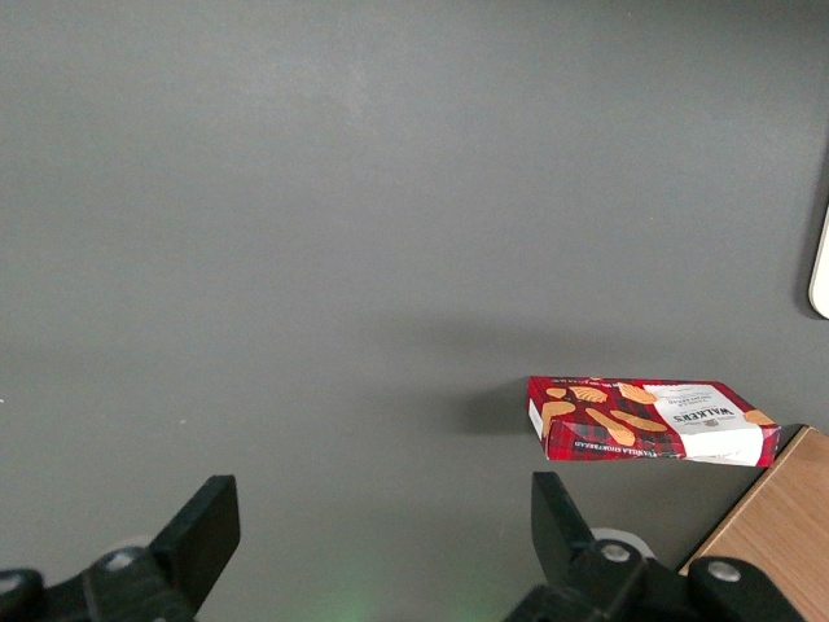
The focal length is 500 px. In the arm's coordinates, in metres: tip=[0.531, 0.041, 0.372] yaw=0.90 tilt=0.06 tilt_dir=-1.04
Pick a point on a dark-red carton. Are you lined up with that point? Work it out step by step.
Dark-red carton: pixel (650, 419)
Going straight down, the gripper lands at: (412, 289)
Error right in the picture ≈ 0.232 m
Error up in the picture ≈ -0.119 m
Picture right, in the arm's axes = (cos(yaw), sin(yaw)) = (cos(0.90), sin(0.90)) = (0.622, 0.783)
Picture up, in the arm's axes = (-sin(yaw), cos(yaw)) = (-0.783, 0.622)
Move = error right * picture right + error up * picture up = 0.232 * (0.622, 0.783) + (-0.119) * (-0.783, 0.622) = (0.237, 0.108) m
Target = tip + move = (0.531, 0.041) + (0.237, 0.108) = (0.768, 0.149) m
Distance to move = sqrt(0.237^2 + 0.108^2) = 0.260 m
Lined up (within 0.02 m)? 0.260 >= 0.02, so no
